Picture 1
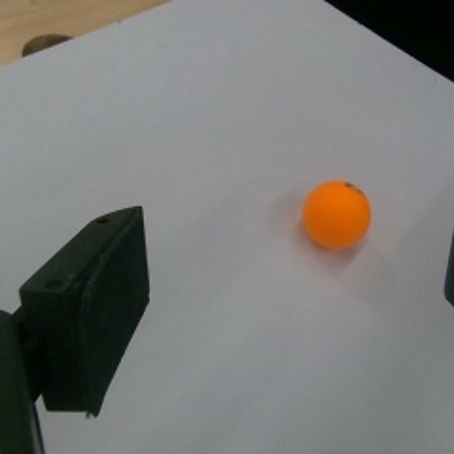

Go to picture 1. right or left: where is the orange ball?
right
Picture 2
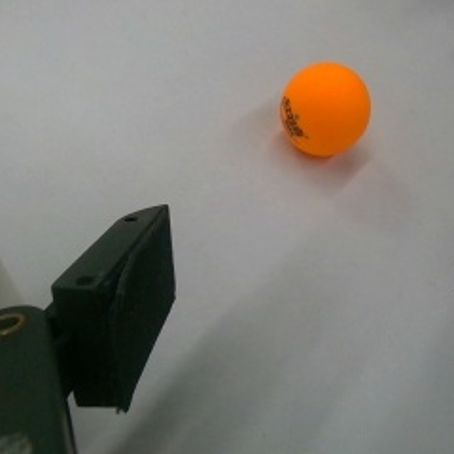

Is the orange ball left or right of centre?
right
